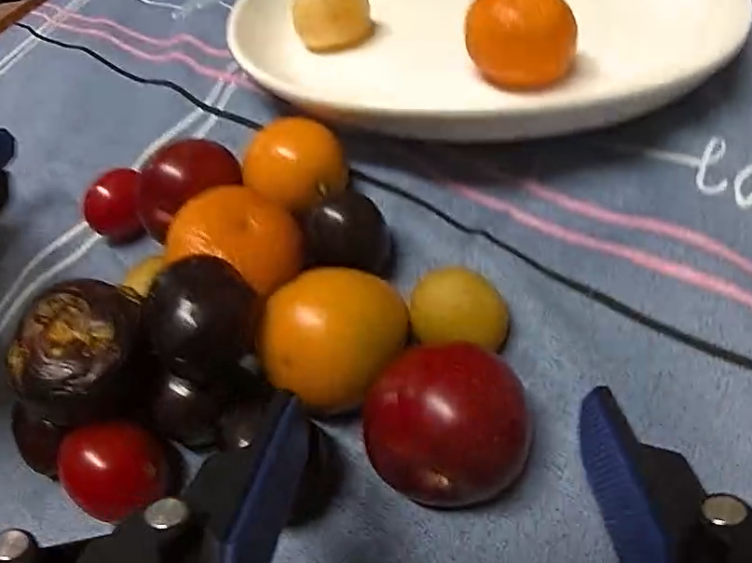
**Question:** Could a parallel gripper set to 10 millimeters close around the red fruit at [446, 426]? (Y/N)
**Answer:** N

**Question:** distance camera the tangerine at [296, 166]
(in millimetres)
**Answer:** 179 millimeters

